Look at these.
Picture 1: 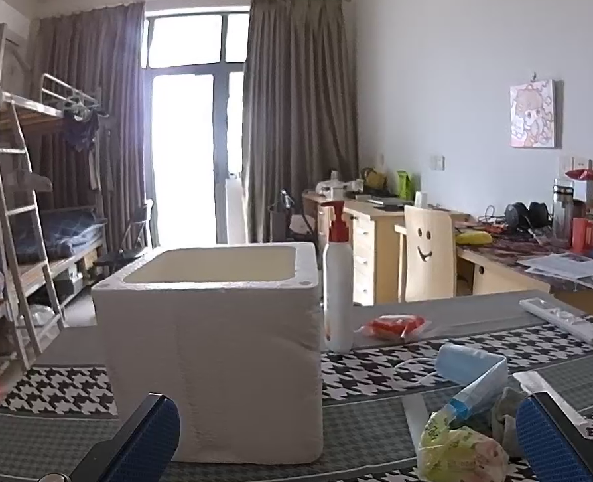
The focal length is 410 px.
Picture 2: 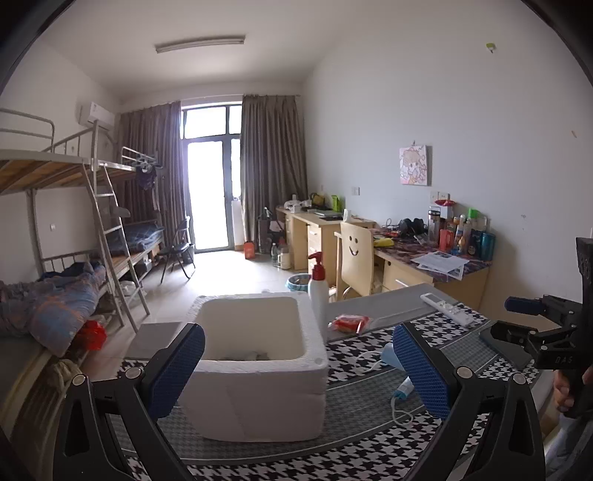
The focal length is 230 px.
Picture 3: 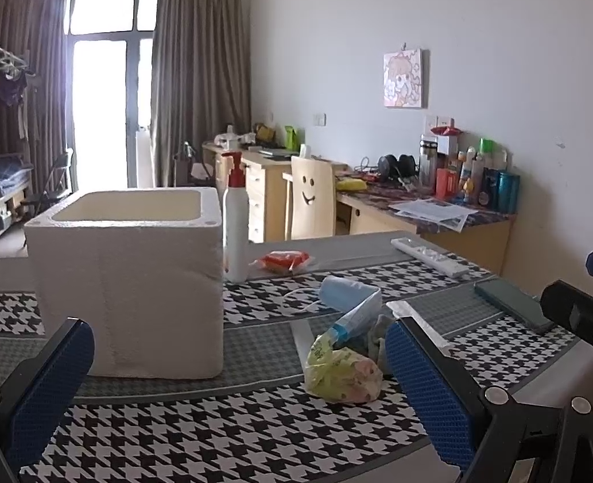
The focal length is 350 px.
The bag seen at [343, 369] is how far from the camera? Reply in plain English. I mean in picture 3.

Roughly 32 cm.

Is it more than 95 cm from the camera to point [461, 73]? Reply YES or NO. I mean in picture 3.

YES.

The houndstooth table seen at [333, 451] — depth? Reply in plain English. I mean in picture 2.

I'd say 23 cm.

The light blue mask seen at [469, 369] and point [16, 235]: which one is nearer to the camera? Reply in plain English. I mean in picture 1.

Should be the light blue mask seen at [469, 369].

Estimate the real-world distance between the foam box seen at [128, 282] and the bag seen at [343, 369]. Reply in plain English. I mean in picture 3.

About 21 cm, straight-line.

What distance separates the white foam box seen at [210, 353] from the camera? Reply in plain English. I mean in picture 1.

Around 29 cm.

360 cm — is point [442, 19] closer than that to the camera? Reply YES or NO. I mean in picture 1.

YES.

